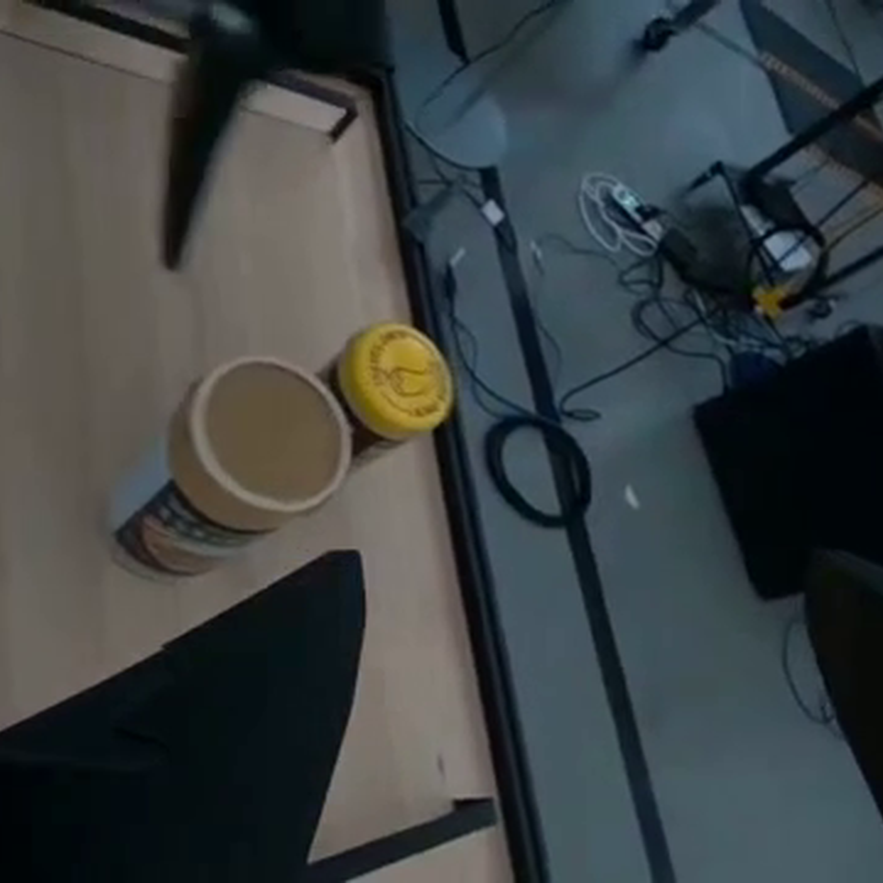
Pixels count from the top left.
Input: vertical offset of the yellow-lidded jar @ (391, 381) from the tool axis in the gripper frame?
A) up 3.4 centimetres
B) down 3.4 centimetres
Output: B)
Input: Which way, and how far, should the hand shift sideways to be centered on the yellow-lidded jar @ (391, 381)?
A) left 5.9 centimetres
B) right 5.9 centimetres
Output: A)
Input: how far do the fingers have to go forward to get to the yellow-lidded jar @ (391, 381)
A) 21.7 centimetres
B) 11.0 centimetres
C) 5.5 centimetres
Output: A)
